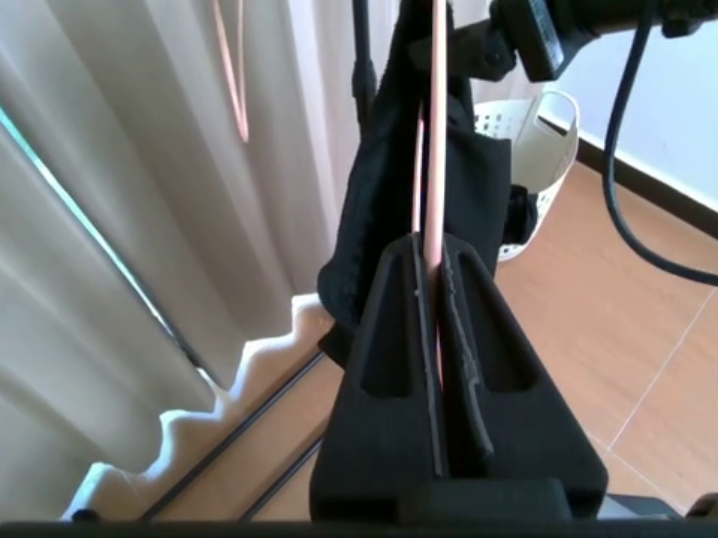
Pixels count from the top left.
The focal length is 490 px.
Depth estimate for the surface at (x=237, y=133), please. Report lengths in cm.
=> I'd estimate 85.1 cm.
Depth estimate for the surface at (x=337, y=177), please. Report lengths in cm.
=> I'd estimate 107.1 cm.
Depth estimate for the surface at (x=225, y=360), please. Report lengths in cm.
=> I'd estimate 119.7 cm.
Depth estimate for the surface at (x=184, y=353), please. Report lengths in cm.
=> I'd estimate 107.5 cm.
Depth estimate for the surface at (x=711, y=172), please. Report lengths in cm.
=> I'd estimate 130.2 cm.
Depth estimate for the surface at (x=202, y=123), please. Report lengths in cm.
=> I'd estimate 79.2 cm.
